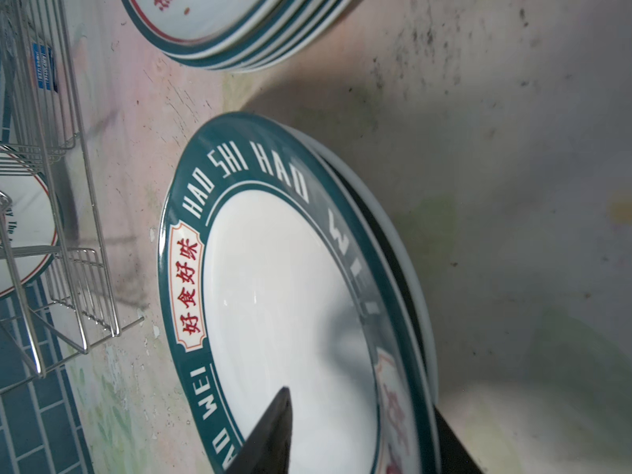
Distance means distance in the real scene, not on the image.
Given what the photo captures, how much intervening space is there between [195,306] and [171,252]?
0.04 meters

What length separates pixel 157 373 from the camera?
0.996 feet

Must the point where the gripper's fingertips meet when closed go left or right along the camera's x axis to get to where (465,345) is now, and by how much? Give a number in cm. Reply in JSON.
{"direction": "right", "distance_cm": 4.9}

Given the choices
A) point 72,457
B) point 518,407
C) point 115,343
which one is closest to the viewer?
point 518,407

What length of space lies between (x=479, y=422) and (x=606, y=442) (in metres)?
0.04

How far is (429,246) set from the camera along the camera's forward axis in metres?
0.10

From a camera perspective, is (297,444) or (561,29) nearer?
(561,29)

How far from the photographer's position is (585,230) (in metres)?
0.07

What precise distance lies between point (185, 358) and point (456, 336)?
7.12 inches

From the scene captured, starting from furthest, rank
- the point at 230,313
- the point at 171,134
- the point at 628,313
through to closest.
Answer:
the point at 171,134
the point at 230,313
the point at 628,313

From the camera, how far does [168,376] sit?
0.937ft

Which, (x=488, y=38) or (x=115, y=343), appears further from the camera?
(x=115, y=343)

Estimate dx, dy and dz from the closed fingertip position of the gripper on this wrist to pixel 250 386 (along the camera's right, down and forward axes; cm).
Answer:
(-5.2, 3.7, 8.4)

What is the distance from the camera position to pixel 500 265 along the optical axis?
8.8 centimetres

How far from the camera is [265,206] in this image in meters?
0.14

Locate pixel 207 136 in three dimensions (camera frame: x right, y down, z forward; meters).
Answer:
(-0.050, -0.043, 0.133)

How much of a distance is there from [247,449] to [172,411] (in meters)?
0.28

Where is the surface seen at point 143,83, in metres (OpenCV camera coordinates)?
(-0.139, -0.117, 0.242)

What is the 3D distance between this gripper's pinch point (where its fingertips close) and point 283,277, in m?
0.06

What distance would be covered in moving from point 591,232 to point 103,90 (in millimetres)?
389

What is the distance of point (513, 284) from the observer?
0.09 m

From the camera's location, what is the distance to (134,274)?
1.001 ft

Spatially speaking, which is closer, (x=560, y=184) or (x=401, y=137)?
(x=560, y=184)

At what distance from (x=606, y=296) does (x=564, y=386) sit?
0.105 feet

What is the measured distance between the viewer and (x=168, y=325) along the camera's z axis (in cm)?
19.7

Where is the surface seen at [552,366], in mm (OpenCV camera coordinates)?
(81, 41, 81)

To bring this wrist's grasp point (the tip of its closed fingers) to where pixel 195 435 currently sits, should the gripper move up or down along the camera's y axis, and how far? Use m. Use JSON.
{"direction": "down", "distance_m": 0.124}
